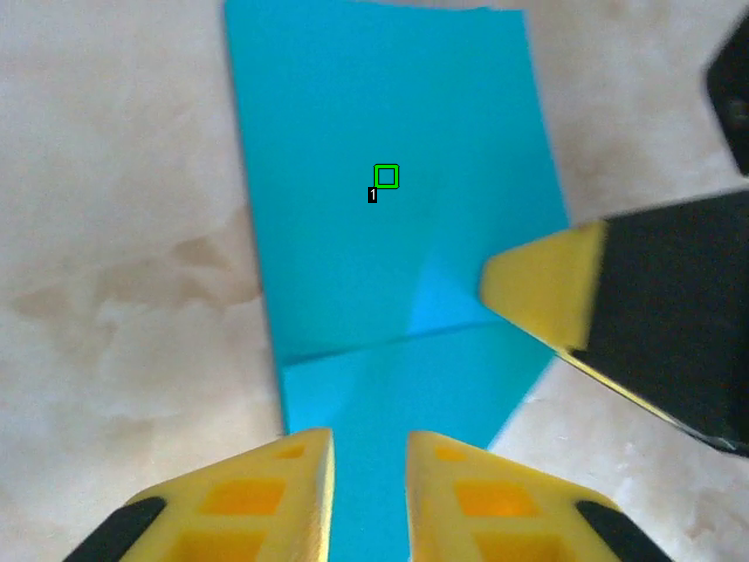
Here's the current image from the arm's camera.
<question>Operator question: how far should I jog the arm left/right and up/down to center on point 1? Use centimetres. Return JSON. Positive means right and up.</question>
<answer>{"right_cm": 0.5, "up_cm": 3.9}</answer>
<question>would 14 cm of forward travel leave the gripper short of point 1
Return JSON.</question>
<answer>{"estimate": false}</answer>
